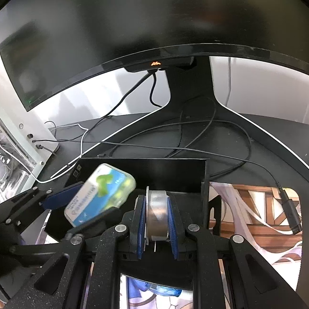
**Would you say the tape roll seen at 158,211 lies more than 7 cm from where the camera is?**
yep

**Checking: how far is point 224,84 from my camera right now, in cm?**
The camera is 31.8 cm from point 224,84.

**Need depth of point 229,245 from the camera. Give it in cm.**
I'd estimate 6.0 cm.

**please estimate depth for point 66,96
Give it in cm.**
That's 60.7 cm.

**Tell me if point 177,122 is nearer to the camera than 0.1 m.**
nope

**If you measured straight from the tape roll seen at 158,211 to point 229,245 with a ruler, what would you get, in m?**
0.060 m

